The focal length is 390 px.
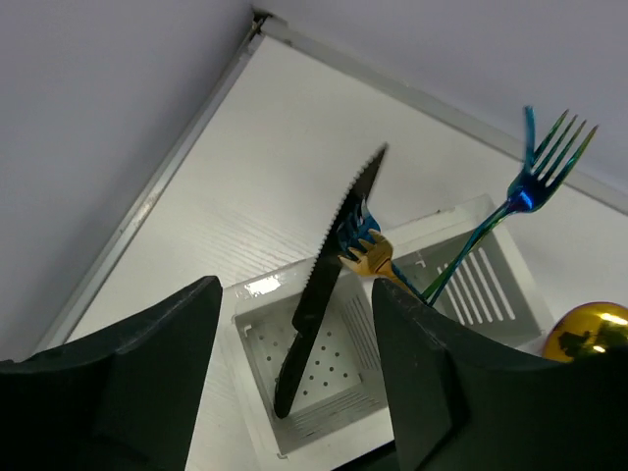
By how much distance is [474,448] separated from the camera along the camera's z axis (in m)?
0.064

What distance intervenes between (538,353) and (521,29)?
0.269 metres

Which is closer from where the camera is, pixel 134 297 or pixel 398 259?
pixel 398 259

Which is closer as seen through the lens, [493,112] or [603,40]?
[603,40]

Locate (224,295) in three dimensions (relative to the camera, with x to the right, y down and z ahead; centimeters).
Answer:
(-4.7, 3.0, 20.8)

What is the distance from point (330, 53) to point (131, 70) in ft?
0.736

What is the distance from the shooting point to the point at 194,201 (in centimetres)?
35.5

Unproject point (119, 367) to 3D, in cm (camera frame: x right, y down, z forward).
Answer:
(-3.7, 2.4, 7.3)

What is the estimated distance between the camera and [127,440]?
0.250 feet

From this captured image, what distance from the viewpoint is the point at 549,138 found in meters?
0.209

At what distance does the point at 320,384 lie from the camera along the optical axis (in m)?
0.318

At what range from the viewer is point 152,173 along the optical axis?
0.381 m

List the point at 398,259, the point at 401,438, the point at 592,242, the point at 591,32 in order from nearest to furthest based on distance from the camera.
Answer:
1. the point at 401,438
2. the point at 398,259
3. the point at 591,32
4. the point at 592,242

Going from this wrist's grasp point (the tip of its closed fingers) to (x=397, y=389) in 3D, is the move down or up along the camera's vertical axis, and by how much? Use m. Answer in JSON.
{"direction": "down", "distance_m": 0.025}

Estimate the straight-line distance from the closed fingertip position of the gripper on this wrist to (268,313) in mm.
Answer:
81

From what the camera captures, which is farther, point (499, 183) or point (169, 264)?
point (499, 183)

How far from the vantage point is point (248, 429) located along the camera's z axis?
7.54 inches

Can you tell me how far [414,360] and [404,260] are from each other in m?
0.147

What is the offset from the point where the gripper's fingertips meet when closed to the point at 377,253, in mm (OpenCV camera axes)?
(38, -11, 36)

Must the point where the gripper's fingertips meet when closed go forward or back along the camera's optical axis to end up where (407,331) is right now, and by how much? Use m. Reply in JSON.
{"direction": "back", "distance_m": 0.051}

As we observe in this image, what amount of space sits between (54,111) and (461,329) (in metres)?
0.266

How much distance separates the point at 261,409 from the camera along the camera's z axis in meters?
0.195

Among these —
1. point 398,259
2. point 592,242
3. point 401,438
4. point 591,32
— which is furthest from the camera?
point 592,242

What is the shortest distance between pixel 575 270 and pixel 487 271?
0.200 metres

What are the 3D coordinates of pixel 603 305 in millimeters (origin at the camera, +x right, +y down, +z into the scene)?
(140, 31, 180)

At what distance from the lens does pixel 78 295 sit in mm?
335

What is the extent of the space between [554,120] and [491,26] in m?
0.123
